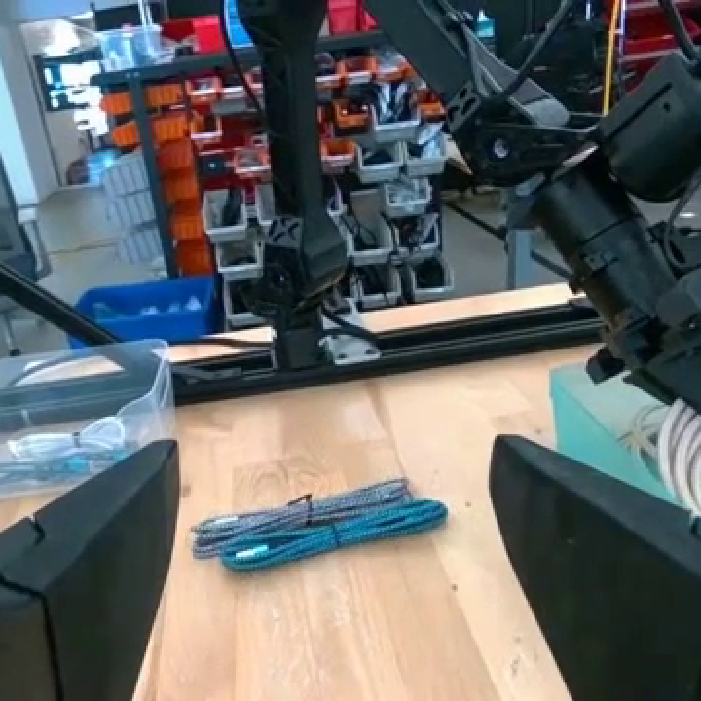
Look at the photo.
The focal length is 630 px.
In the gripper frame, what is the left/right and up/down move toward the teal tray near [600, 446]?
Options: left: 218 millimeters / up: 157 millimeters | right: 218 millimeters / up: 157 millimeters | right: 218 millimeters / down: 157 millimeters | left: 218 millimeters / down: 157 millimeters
right: 218 millimeters / down: 157 millimeters
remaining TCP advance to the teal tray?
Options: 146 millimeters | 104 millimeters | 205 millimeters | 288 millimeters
288 millimeters
